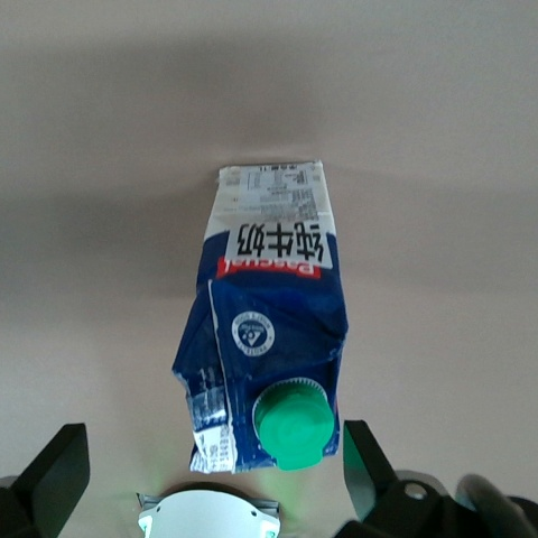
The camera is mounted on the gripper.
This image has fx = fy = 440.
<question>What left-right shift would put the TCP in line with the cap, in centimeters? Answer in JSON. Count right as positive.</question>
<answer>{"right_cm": 2.9}</answer>
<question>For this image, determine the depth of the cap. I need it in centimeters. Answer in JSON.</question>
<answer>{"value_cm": 16.3}</answer>
